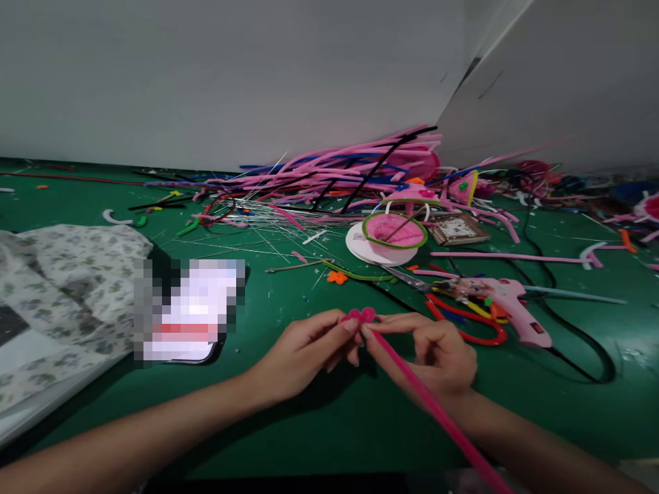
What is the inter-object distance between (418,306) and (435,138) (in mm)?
399

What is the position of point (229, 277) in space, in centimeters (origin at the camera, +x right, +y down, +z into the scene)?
(-17.2, 6.9, 35.9)

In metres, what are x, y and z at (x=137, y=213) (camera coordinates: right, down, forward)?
(-0.340, -0.079, 0.365)

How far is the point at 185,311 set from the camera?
30.6 cm

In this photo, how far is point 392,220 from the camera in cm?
36.2

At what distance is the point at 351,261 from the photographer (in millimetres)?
341

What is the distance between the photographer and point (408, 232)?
350 mm

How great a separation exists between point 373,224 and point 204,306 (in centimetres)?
32.1

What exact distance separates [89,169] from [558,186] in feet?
3.80

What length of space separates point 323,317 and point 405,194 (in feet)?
0.99

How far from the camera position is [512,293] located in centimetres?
28.8

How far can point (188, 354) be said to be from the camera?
0.724 ft

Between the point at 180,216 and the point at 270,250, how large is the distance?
19.6cm

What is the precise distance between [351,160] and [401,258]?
283 millimetres

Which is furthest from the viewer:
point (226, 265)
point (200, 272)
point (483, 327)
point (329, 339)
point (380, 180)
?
point (380, 180)

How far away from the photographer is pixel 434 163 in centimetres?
43.5

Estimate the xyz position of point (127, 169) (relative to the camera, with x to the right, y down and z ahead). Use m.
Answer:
(-0.453, -0.230, 0.463)

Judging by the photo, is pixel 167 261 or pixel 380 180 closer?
pixel 167 261

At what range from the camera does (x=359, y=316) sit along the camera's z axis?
0.686 feet

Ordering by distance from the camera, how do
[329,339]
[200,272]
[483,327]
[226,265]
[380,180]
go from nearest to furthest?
1. [329,339]
2. [483,327]
3. [200,272]
4. [226,265]
5. [380,180]

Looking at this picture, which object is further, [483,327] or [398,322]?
[483,327]

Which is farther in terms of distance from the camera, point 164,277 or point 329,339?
point 164,277

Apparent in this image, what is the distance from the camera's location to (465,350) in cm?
16.1
